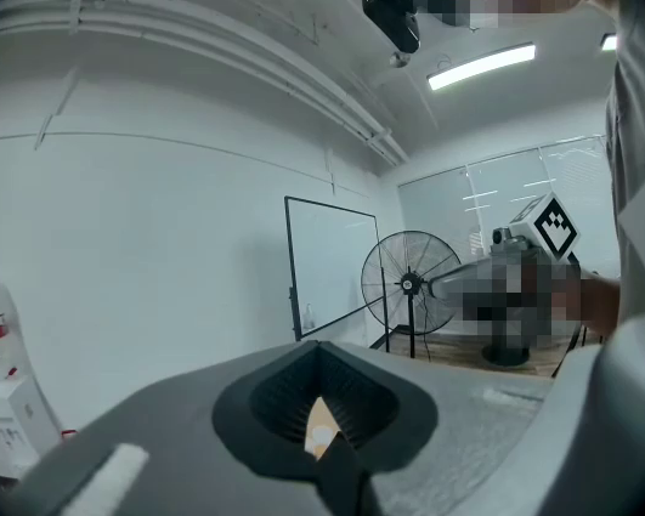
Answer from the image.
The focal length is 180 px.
Pixel (357, 200) is at a depth of 2.16 meters.
The picture puts pixel (434, 327) at a depth of 1.15 meters.
Pixel (301, 118) is at a depth of 1.65 meters.
From where the picture was taken, pixel (443, 197) is about 2.10 meters away.
Between pixel (301, 118) and pixel (284, 242), the distance is 1.41 meters.
The depth of pixel (273, 227) is 1.30 meters.
Pixel (443, 197) and pixel (434, 327) sit about 1.78 meters from each other.
Out of pixel (284, 242) and pixel (158, 347), the one further from the camera is pixel (284, 242).
